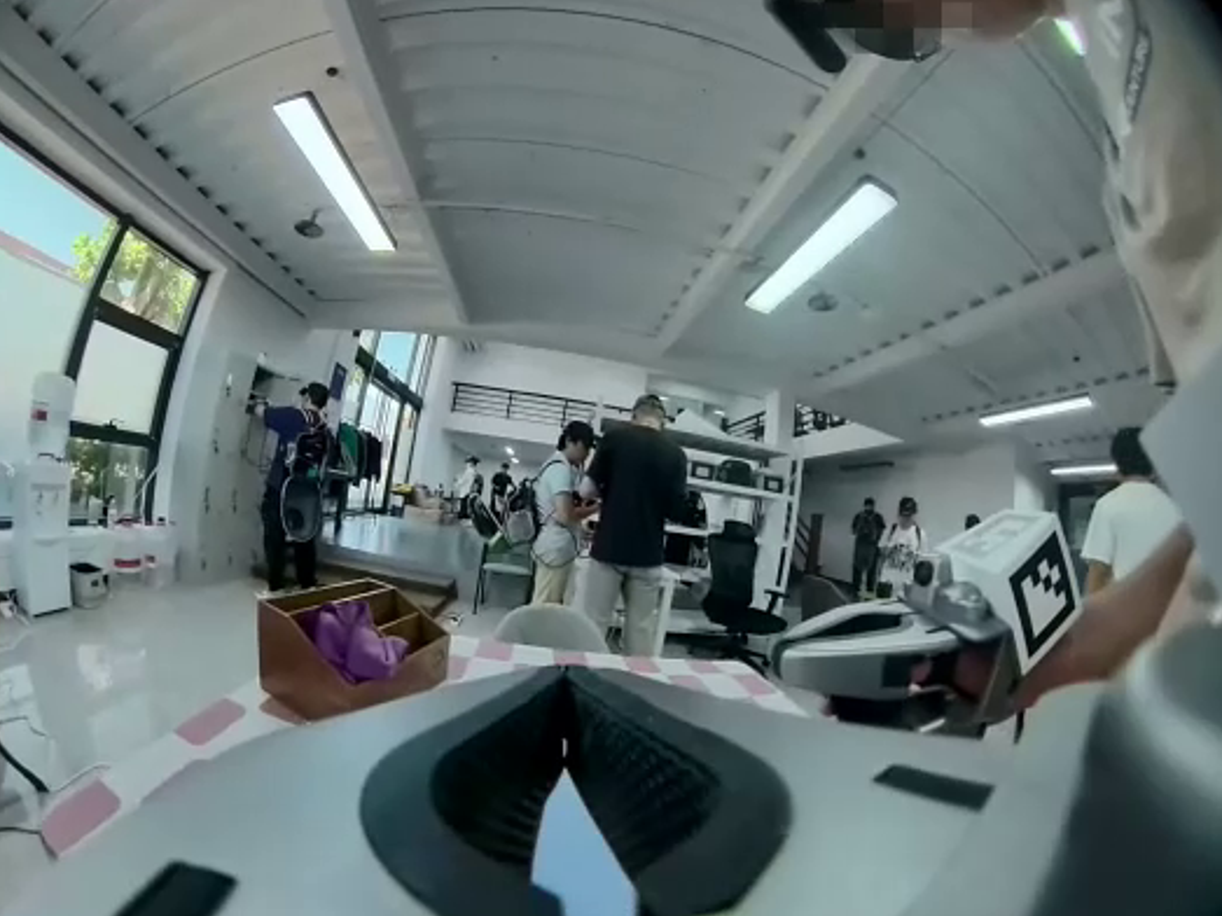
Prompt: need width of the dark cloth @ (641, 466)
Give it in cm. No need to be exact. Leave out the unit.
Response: 39

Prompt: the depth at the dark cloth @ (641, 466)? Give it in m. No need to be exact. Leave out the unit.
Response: 1.60

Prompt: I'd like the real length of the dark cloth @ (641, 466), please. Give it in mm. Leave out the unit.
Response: 667

